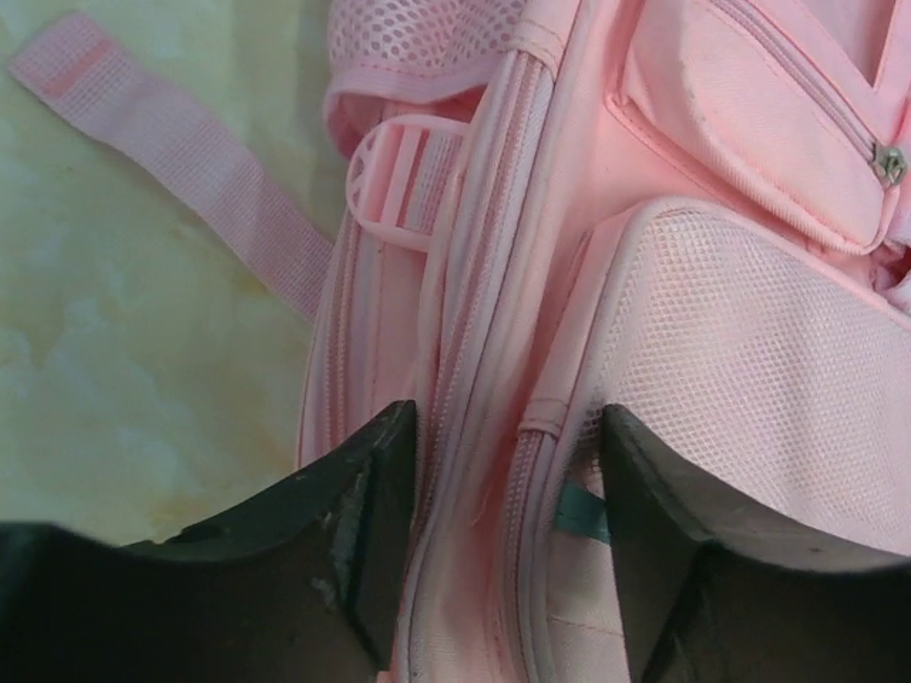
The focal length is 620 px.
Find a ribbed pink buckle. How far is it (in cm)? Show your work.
Position in the image: (396, 164)
Edges: (382, 239), (418, 115)
Span in pixels = √((418 − 382)² + (239 − 115)²) = 129 px
Physical span ≈ 3.0 cm
Depth = focal length × physical span / span in pixels = 620 × 3.0 / 129 = 14.4 cm
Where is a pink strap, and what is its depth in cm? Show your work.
Position in the image: (124, 106)
Edges: (165, 186), (218, 121)
Span in pixels = √((218 − 165)² + (186 − 121)²) = 84 px
Physical span ≈ 2.6 cm
Depth = focal length × physical span / span in pixels = 620 × 2.6 / 84 = 19.2 cm
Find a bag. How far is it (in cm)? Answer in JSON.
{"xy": [715, 205], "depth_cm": 15.3}
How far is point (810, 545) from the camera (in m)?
0.068
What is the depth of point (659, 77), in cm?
14.7
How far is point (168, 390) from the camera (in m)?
0.177
